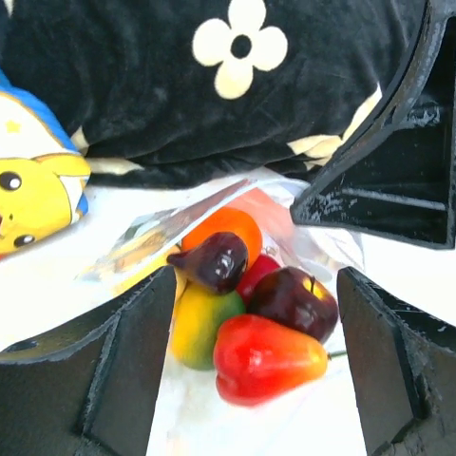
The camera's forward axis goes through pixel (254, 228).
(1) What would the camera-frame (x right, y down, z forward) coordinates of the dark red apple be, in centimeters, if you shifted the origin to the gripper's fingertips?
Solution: [3.2, 3.8, 14.8]
